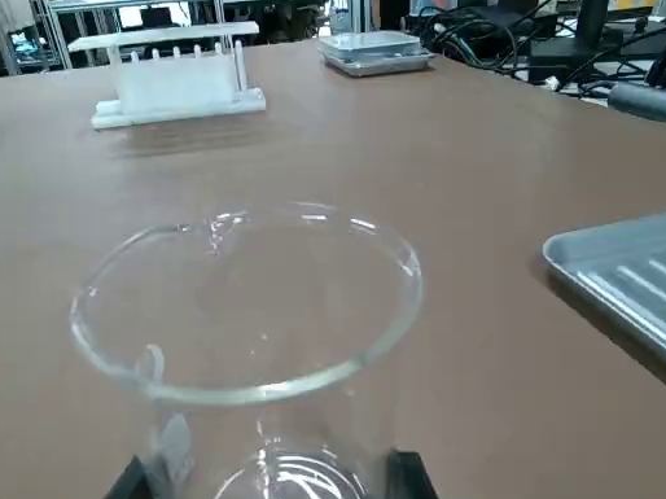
To be in line with the ribbed metal tray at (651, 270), the fingertips should slide 7.8 inches to the right.
The tool-frame vertical offset from the gripper line to the ribbed metal tray comes out to 2.0 inches up.
The fingertips would come level with the ribbed metal tray after a forward move of 5.1 inches.
